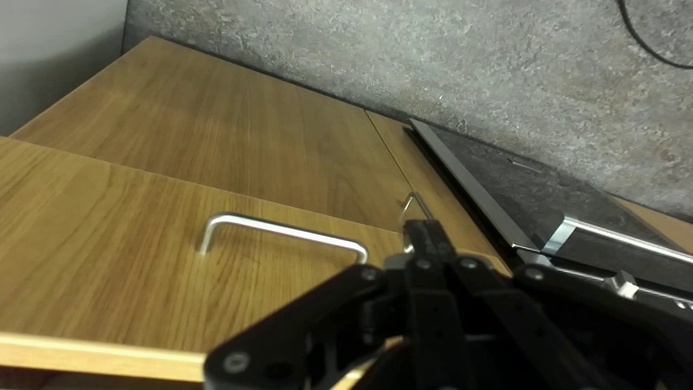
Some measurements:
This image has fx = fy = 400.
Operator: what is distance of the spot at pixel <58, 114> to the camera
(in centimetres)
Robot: From where the picture was taken, the spot at pixel <58, 114> is about 41.3 centimetres away.
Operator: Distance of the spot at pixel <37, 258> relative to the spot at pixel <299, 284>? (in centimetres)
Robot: The direct distance between the spot at pixel <299, 284> and the spot at pixel <37, 258> works out to 13.9 centimetres.
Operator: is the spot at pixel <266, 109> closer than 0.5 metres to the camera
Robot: no
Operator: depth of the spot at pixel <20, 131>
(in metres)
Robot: From the viewpoint of this photo, the spot at pixel <20, 131> is 0.364 metres away.
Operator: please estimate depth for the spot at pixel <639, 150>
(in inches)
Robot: From the viewpoint of this photo, the spot at pixel <639, 150> is 47.0 inches away.
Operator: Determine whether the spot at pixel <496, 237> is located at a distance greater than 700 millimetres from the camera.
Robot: no
